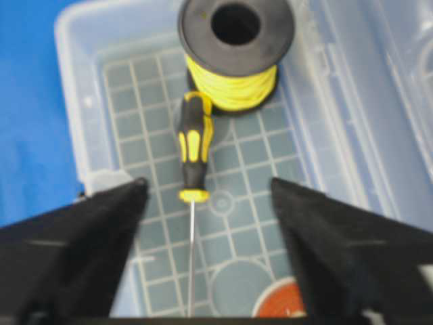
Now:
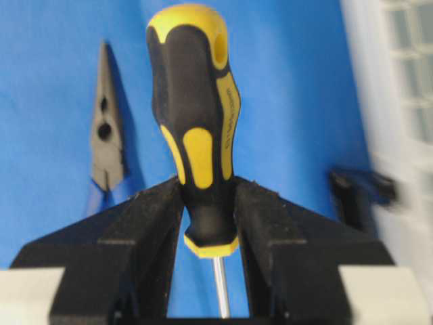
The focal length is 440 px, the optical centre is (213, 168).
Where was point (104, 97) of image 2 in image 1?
out of view
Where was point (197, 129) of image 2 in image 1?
moved
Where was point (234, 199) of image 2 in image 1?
moved
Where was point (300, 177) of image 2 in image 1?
hidden
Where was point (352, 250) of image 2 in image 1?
on the gripper
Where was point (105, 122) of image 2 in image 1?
out of view
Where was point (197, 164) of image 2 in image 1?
moved
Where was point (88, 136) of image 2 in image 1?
out of view
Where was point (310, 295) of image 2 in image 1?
on the gripper
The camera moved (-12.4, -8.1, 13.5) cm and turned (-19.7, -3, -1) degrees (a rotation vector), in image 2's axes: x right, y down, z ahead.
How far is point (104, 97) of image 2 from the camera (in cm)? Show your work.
Match in image 1: out of view, so can't triangulate
Depth ~ 23.8 cm
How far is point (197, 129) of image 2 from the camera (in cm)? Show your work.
Match in image 1: it moved, so can't triangulate
Depth ~ 12.3 cm
